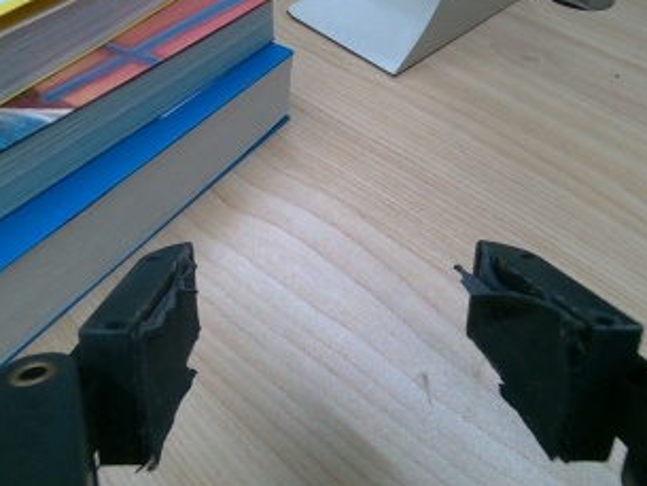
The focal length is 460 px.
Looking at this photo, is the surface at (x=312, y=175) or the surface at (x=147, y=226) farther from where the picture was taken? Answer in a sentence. The surface at (x=312, y=175) is further.
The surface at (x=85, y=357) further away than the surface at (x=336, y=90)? no
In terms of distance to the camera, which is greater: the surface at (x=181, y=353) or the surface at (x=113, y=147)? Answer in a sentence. The more distant is the surface at (x=113, y=147).
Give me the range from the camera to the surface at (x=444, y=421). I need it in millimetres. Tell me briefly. About 141 mm from the camera.
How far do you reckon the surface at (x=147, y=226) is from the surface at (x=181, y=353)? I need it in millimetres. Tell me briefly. 89 mm
